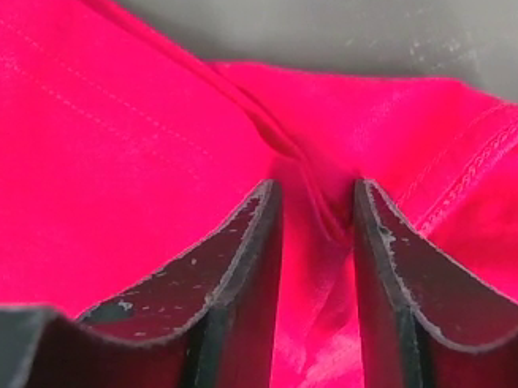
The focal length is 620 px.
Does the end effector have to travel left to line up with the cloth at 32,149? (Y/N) Y.
